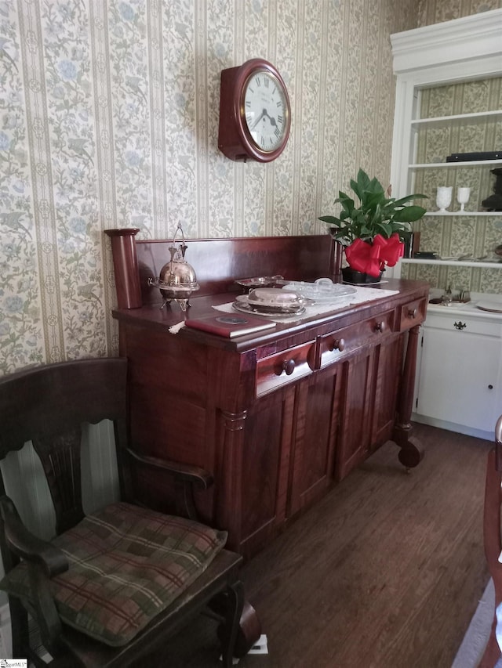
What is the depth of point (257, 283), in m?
1.848
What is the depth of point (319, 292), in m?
1.794
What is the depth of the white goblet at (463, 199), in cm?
284.2
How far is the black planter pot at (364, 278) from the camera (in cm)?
218.9
